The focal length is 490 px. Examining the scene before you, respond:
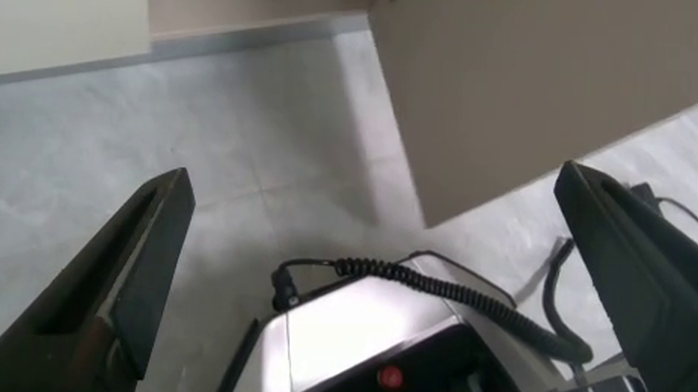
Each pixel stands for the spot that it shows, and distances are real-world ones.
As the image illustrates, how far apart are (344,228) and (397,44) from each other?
32.5cm

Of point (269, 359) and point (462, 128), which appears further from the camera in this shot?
point (462, 128)

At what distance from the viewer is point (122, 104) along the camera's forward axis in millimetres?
778

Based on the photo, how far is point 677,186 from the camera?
1159 mm

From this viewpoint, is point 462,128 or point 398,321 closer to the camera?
point 398,321

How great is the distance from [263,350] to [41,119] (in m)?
0.514

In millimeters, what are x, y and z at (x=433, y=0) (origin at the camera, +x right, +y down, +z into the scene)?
(124, -288, 720)

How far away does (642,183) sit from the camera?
108.3 centimetres

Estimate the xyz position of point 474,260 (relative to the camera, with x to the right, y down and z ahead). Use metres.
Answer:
(0.239, 0.123, 0.934)

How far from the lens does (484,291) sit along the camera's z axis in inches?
25.33

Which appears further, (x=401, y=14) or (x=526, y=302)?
(x=526, y=302)

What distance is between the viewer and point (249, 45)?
88.1 cm

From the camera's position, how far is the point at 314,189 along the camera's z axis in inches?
33.83

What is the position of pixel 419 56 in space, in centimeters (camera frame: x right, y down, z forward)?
(11.1, -22.0, 77.1)

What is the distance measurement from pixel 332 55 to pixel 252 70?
0.169 metres

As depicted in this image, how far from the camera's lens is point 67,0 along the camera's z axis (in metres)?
0.567

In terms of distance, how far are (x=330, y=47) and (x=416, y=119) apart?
0.281 meters

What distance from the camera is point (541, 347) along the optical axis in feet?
2.134

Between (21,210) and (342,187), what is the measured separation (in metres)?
0.502

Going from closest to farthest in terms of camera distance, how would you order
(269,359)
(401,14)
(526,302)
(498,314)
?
(269,359) → (498,314) → (401,14) → (526,302)

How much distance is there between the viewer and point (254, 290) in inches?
30.50

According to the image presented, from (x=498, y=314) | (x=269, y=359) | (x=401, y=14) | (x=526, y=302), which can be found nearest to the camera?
(x=269, y=359)

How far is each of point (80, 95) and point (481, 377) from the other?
71.8 centimetres
